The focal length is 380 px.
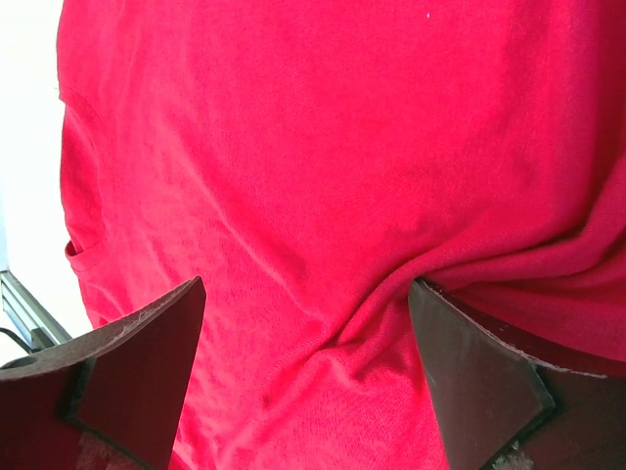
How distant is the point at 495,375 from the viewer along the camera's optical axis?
0.269 feet

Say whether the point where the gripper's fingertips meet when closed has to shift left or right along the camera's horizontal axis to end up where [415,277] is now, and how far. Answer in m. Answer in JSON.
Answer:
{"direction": "right", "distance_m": 0.041}

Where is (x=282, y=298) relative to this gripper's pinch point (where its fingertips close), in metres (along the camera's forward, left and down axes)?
(0.053, 0.013, 0.012)

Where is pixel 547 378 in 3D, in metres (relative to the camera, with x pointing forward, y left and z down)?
(0.064, -0.040, 0.024)

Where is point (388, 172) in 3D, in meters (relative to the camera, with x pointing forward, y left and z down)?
(0.155, -0.031, -0.026)

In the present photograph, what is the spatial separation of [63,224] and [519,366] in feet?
1.557

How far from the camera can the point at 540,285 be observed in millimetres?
125

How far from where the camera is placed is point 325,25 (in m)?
0.167

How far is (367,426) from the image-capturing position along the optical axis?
172 mm

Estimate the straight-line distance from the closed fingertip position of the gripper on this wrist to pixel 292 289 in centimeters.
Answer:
4.6

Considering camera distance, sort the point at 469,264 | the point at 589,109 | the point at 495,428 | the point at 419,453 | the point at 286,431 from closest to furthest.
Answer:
1. the point at 495,428
2. the point at 589,109
3. the point at 469,264
4. the point at 419,453
5. the point at 286,431

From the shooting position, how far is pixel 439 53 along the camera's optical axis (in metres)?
0.136

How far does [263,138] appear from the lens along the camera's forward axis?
199 millimetres

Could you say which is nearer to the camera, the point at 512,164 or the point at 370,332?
the point at 512,164

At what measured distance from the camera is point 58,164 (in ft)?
1.354

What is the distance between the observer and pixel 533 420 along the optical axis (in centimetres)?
6.8

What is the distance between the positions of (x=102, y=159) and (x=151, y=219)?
0.086 m

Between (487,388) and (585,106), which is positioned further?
(585,106)

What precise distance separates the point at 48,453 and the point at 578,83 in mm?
154

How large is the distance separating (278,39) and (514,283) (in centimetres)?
15.2

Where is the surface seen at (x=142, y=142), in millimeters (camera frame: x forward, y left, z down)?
(280, 125, -69)

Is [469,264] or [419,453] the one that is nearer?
[469,264]

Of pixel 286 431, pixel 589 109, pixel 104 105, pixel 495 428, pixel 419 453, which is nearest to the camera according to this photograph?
pixel 495 428

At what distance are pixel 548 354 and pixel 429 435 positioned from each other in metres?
0.096

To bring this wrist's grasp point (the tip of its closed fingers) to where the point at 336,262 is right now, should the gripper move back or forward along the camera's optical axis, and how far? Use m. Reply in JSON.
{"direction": "forward", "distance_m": 0.028}

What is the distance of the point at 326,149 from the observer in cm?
17.4

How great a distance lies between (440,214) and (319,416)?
11.8 centimetres
